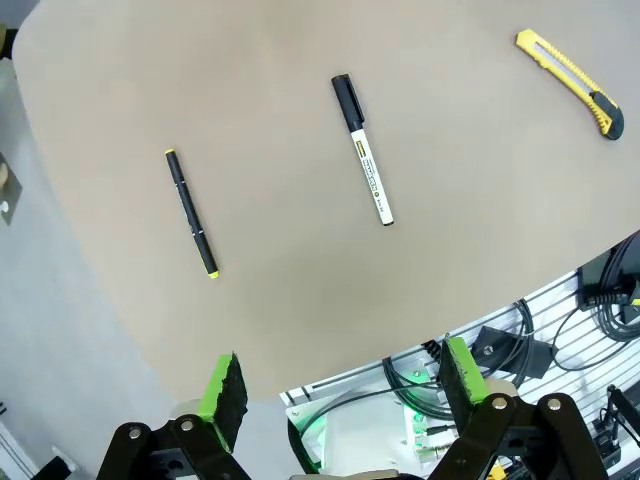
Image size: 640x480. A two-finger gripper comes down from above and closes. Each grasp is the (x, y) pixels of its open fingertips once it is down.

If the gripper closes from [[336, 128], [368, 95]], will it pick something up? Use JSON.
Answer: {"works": false, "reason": "slips"}

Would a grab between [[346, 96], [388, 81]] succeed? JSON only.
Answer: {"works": false, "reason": "finger_hits_object"}

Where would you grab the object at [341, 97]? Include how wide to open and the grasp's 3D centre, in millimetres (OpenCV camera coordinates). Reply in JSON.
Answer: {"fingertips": [[328, 113], [371, 99]], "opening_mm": 39, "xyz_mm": [28, -117, 299]}

